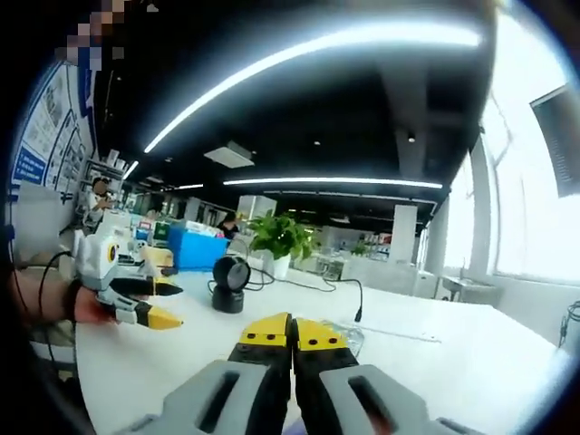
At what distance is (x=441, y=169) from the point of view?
2717 millimetres

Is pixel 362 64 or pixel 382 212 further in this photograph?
pixel 382 212

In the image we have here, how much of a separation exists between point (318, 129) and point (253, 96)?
3.689 ft

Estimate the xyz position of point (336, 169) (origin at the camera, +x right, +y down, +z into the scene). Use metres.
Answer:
(0.742, -1.149, 3.882)

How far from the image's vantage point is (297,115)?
8.187 feet

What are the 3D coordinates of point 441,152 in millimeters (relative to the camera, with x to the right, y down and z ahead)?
(2253, -1141, 2321)

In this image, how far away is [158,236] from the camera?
0.656 metres

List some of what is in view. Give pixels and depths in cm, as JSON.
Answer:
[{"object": "black scanner", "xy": [228, 283], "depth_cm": 39.3}, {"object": "blue box", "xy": [195, 250], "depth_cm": 63.1}, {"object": "potted plant", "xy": [276, 236], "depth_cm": 88.5}]

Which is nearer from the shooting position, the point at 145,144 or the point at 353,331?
the point at 353,331

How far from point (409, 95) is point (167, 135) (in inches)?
183.04

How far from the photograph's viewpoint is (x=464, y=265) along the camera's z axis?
6.062ft

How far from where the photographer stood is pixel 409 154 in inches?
106.25

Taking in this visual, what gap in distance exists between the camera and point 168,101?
7.125ft

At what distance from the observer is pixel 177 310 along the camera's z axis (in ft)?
1.035

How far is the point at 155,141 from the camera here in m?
3.209

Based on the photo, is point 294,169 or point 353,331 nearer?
point 353,331

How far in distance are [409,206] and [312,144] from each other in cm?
335.4

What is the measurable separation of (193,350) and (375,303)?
70.3 cm
